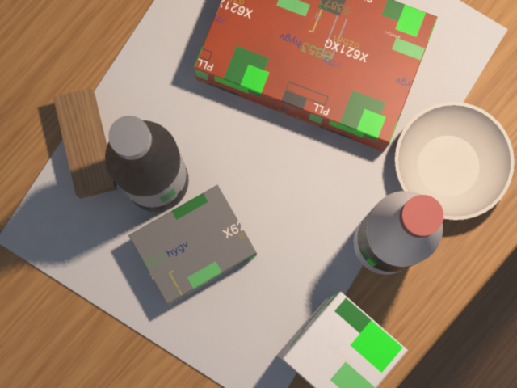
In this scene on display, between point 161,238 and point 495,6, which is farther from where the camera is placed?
point 495,6

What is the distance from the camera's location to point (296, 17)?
1007 mm

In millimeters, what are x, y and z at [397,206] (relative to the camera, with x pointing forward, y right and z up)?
(859, 108, -10)

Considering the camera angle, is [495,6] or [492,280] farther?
[492,280]

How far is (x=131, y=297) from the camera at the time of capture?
3.356ft

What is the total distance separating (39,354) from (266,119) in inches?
11.95

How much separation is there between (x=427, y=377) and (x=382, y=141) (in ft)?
3.182

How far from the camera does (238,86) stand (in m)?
1.003

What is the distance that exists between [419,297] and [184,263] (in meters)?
0.221

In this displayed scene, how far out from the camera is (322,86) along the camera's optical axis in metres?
0.999

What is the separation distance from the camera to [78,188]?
1.010 meters

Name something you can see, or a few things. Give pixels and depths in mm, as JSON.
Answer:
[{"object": "bottle", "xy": [146, 163], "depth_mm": 853}, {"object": "block", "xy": [84, 142], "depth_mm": 1015}]

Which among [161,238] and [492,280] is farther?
[492,280]

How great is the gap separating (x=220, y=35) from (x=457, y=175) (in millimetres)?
256

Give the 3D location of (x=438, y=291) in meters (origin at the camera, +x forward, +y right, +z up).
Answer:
(1.027, 0.167, -0.090)

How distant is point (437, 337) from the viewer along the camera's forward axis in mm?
1022

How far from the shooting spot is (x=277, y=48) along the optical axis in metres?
1.003

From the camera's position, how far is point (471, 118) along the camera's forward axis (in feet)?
3.361
